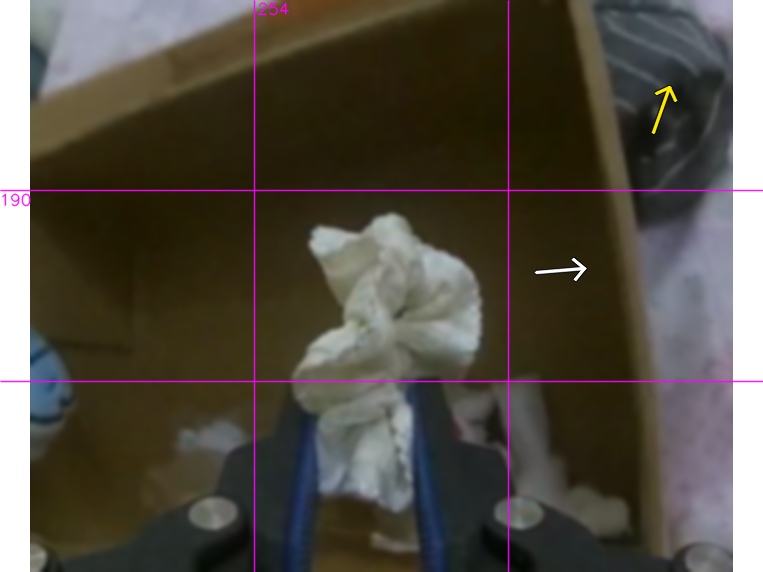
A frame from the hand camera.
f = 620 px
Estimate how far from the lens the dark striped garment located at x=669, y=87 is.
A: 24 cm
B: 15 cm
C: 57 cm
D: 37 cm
A
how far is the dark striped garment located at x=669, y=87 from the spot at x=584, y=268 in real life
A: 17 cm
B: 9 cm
B
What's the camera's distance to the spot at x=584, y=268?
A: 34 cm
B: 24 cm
B
